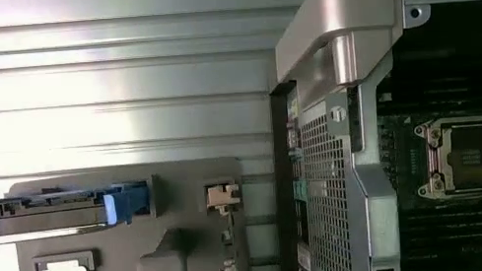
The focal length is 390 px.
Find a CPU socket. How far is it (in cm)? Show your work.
Location: (471, 150)
Edge pixels: (465, 117), (470, 196)
Apparent size = √((470 − 465)² + (196 − 117)²) = 79 px
Real size ≈ 7.3 cm
Distance from the camera = focal length × real size ÷ apparent size = 390 × 7.3 ÷ 79 = 36.0 cm
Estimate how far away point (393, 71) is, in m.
0.352
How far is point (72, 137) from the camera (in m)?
0.368
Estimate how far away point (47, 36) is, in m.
0.367
